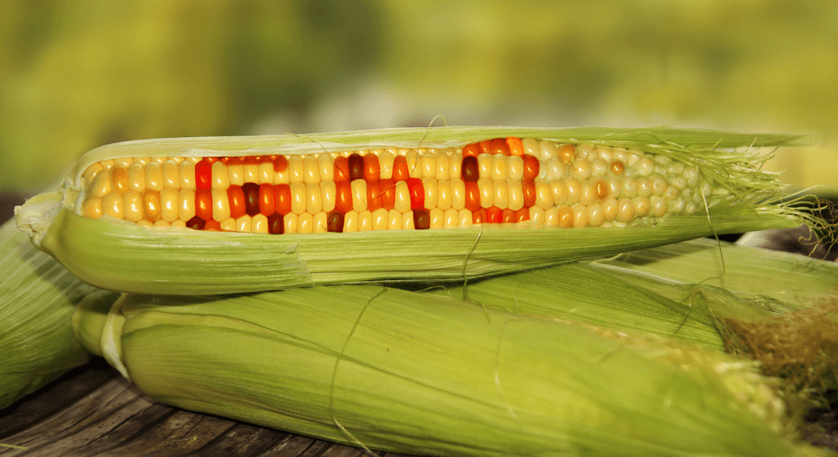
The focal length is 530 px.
the husked corn observed depth (cm): 15.5
camera-nearest of the green husk at (x=393, y=250) and the point at (x=788, y=272): green husk at (x=393, y=250)
the corn cob at (x=387, y=204) depth estimate (cm): 15.5
